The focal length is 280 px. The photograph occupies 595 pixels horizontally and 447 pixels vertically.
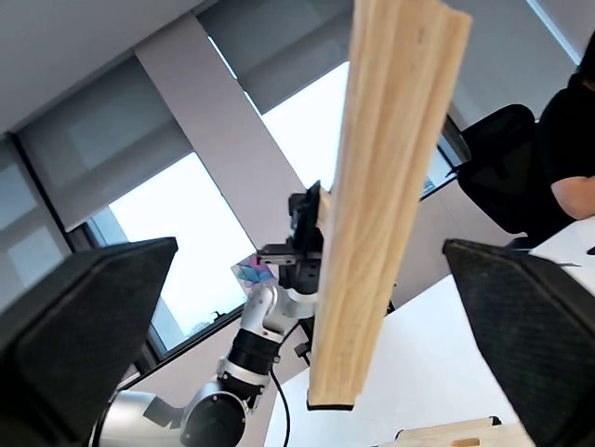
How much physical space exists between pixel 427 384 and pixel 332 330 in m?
0.42

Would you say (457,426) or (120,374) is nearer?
(120,374)

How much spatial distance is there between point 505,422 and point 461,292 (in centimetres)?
33.9

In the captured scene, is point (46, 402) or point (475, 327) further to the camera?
point (475, 327)

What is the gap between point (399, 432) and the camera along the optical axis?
37.9cm

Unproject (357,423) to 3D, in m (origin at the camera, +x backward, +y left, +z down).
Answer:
(-0.447, -0.088, 0.295)

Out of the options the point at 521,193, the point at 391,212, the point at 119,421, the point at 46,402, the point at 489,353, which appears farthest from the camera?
the point at 521,193

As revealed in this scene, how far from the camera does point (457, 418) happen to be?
34.9 centimetres

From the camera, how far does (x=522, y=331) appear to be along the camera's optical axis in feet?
0.20

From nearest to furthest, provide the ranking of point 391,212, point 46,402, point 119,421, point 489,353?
point 46,402 < point 489,353 < point 391,212 < point 119,421

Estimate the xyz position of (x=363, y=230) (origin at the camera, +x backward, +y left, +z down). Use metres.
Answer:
(-0.098, -0.022, -0.002)

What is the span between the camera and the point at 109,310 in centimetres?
6.2

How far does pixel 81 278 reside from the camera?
0.06m

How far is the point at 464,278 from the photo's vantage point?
0.267 feet

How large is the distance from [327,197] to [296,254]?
0.253 ft

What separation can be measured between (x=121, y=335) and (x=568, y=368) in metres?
0.09

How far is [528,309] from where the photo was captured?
2.28 inches

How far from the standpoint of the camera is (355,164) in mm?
87

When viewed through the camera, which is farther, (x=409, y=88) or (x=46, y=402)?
(x=409, y=88)

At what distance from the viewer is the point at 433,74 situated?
3.03 inches

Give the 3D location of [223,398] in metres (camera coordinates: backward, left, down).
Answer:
(-0.339, 0.094, 0.194)

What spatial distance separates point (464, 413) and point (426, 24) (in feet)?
1.40

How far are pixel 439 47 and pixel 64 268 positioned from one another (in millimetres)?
104
